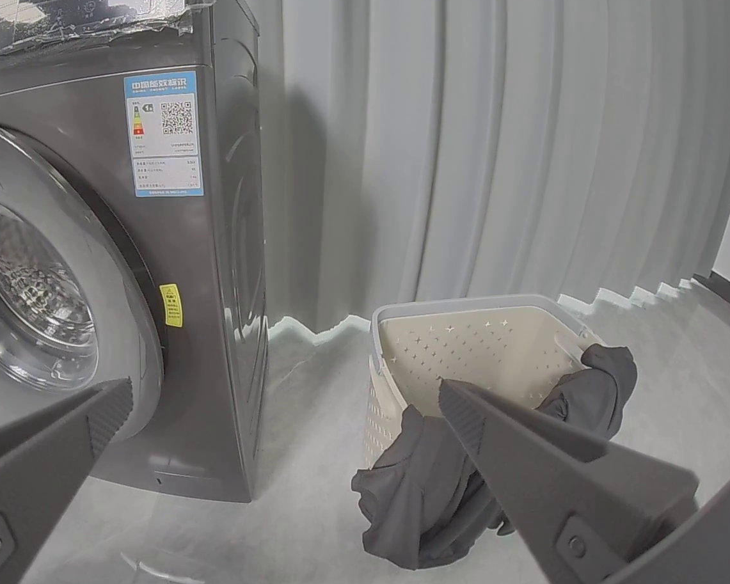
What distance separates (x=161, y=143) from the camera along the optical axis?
0.223 m

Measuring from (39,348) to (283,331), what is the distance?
0.705 metres

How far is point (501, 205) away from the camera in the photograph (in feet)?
3.199

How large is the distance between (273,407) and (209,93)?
72.8 cm

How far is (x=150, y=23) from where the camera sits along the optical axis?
16.1 cm

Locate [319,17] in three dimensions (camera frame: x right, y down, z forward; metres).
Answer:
(-0.070, -0.602, 0.577)

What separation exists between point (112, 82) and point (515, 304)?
0.710 meters

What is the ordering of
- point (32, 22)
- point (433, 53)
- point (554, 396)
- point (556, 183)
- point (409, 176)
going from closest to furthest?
1. point (32, 22)
2. point (554, 396)
3. point (433, 53)
4. point (409, 176)
5. point (556, 183)

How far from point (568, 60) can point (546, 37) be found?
149mm

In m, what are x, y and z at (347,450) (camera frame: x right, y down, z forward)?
(-0.025, 0.348, 0.723)

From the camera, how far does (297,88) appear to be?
684mm

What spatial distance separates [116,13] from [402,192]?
76.1 cm

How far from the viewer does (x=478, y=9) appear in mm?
640

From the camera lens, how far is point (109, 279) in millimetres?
243

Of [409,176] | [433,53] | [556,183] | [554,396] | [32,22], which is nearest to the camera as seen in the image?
[32,22]

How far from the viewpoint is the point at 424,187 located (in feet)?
2.733

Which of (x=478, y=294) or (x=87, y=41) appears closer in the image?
(x=87, y=41)

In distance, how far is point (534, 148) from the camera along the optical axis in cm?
86.0

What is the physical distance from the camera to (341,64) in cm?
64.5

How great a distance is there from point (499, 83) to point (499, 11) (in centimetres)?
18.5

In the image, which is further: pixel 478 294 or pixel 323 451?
pixel 478 294

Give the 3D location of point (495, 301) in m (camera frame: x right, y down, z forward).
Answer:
(0.247, 0.023, 0.643)

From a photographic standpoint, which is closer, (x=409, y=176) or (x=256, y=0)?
(x=256, y=0)
